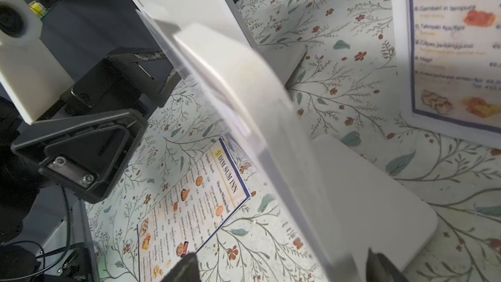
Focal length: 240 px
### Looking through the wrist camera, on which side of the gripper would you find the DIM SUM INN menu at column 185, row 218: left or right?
Left

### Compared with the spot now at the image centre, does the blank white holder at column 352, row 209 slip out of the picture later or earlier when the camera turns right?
Later

